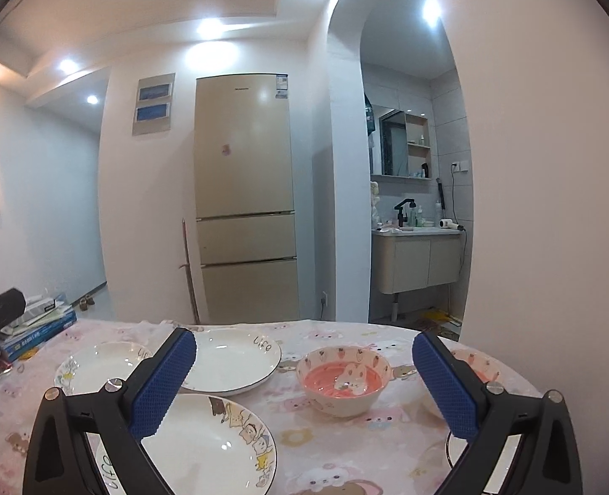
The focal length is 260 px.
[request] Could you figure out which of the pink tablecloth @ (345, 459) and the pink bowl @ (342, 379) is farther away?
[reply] My answer is the pink bowl.
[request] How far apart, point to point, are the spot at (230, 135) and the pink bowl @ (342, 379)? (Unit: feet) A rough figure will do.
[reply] They're about 4 feet apart.
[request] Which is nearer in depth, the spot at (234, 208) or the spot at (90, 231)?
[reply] The spot at (234, 208) is in front.
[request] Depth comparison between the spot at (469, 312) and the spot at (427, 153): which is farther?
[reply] The spot at (427, 153) is deeper.
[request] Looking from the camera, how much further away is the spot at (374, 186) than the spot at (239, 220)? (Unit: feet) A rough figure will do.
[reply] 1 foot.
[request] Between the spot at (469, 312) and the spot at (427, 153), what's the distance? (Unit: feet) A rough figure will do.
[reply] That's roughly 6 feet.
